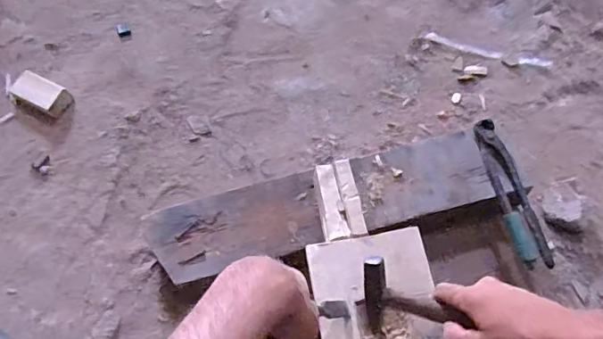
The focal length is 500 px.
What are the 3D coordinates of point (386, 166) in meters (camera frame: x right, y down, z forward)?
(0.122, -0.004, 0.717)

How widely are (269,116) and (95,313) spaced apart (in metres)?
0.409

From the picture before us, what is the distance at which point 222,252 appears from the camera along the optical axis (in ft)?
2.175

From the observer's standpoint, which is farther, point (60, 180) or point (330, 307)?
point (60, 180)

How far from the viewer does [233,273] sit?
35.2 centimetres

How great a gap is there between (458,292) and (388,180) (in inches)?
10.02

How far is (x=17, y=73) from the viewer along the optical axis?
91.2 centimetres

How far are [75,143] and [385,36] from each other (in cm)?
58.3

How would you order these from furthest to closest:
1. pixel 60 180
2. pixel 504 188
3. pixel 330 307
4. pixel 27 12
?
pixel 27 12, pixel 60 180, pixel 504 188, pixel 330 307

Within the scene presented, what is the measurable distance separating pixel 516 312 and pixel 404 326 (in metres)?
0.146

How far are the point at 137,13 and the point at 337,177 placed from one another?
0.590 m

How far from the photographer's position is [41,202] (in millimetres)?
797

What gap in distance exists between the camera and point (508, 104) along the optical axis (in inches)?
33.07

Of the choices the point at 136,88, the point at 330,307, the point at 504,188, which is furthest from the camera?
the point at 136,88

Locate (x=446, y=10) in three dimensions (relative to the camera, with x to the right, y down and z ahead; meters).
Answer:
(0.282, -0.310, 0.974)

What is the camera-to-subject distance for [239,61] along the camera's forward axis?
0.919 m

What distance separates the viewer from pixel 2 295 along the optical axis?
716 millimetres

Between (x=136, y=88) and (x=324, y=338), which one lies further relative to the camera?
(x=136, y=88)

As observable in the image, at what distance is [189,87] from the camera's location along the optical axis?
89.9cm

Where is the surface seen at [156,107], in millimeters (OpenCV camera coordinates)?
(-256, -110, 884)

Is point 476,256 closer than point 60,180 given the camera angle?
Yes

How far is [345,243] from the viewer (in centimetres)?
59.2

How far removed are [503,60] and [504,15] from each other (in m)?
0.126
